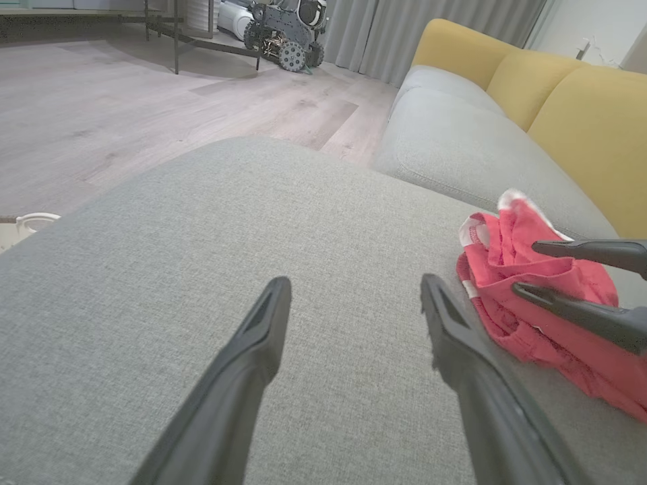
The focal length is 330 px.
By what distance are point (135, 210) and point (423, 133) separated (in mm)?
682

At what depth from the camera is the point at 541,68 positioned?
60.83 inches

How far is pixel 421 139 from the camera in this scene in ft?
2.489

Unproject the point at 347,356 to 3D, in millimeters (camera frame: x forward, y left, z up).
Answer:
(216, -16, -76)

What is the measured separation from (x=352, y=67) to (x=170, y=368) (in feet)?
12.279

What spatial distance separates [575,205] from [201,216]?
76.5cm

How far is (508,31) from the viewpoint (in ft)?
9.589

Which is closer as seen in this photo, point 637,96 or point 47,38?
point 637,96

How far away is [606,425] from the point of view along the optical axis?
0.206m

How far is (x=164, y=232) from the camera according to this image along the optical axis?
280mm

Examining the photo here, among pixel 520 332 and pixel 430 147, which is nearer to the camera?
pixel 520 332

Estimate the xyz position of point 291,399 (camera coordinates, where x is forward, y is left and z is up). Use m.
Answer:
(0.191, 0.019, -0.092)

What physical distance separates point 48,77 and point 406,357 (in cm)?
179.6

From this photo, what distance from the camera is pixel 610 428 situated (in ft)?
0.672

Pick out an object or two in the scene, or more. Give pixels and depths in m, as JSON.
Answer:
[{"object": "wheeled machine", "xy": [286, 34], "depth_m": 2.654}, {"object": "grey seat", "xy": [461, 135], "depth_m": 0.842}, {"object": "garment", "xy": [596, 384], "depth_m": 0.214}]

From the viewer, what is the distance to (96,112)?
123.7cm

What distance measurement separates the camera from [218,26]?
311.0 centimetres

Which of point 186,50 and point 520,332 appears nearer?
point 520,332
